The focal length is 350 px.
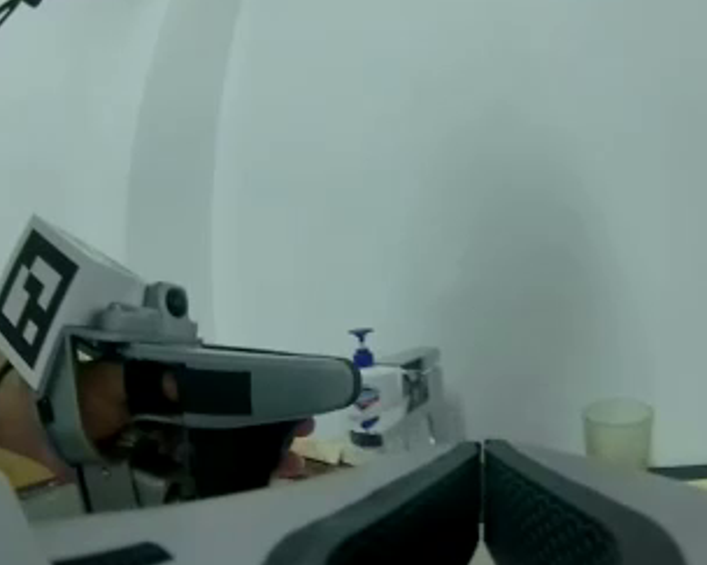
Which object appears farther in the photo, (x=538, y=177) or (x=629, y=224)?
(x=538, y=177)

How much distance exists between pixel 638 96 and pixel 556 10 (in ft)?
0.629

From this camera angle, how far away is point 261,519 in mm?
66

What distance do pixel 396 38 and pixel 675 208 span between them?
1.750ft

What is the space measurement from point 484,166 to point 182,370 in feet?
1.434

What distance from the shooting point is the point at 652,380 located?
31.3 centimetres

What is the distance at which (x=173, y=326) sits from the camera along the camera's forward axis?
0.709ft

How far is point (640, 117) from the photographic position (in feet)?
1.023

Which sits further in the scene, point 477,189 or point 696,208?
point 477,189

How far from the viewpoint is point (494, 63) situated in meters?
0.440

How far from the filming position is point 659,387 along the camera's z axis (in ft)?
1.007

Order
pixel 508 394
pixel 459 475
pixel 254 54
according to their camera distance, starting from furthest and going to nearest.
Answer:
pixel 254 54, pixel 508 394, pixel 459 475

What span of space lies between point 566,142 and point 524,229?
13.0 cm

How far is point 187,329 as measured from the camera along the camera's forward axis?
0.738 feet

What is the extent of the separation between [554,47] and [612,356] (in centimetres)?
44.3

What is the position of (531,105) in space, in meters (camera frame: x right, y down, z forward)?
(0.230, -0.249, 0.406)

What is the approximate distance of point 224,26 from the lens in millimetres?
842

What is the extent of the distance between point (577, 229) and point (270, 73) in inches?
28.60

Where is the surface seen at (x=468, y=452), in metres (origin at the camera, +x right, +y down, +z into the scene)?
(0.032, 0.052, 0.096)

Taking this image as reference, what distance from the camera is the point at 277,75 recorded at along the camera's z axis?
2.407 ft

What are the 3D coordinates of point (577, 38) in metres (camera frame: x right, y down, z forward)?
(0.287, -0.352, 0.358)

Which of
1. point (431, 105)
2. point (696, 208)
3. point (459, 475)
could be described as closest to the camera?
point (459, 475)
